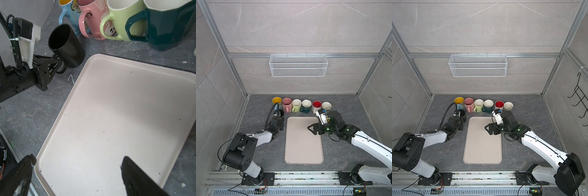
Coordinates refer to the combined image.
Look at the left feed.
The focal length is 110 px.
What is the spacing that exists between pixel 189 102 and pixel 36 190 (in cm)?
41.8

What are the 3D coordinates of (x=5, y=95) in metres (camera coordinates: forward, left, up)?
(0.208, 0.203, 0.005)

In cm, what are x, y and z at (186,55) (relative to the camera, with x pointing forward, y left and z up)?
(27.4, -18.0, 8.4)

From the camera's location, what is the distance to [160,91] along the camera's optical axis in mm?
264

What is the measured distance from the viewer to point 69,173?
271 millimetres

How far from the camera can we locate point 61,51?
29.4 centimetres

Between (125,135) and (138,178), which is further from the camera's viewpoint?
(125,135)

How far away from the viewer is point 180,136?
0.230m

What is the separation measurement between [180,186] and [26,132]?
426mm

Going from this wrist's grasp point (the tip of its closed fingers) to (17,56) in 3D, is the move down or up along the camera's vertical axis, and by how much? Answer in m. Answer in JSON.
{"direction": "up", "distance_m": 0.132}

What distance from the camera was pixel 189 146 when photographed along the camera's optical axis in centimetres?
22.7

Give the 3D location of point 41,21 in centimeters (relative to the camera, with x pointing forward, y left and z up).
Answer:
(60.2, 33.8, 42.6)

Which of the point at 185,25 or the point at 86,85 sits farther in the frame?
the point at 86,85

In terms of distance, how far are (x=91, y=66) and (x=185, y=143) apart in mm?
266

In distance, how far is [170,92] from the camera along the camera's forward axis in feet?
0.845

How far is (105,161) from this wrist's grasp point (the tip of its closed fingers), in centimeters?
18.6

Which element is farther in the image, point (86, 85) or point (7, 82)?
point (86, 85)

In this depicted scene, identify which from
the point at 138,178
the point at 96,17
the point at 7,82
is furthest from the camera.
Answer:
the point at 96,17

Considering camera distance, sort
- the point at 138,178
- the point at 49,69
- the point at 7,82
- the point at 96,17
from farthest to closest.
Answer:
the point at 49,69 > the point at 96,17 > the point at 7,82 > the point at 138,178

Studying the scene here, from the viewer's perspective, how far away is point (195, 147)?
22.4 cm

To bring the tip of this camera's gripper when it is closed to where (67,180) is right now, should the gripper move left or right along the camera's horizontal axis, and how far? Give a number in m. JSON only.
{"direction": "left", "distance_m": 0.059}

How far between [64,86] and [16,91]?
15.9 centimetres

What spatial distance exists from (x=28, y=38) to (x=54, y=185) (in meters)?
0.344

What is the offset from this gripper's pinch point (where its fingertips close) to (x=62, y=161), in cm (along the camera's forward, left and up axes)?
(19.3, 7.8, -11.2)

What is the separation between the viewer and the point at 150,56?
298 mm

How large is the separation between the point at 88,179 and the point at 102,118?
13.6 cm

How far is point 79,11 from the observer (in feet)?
1.039
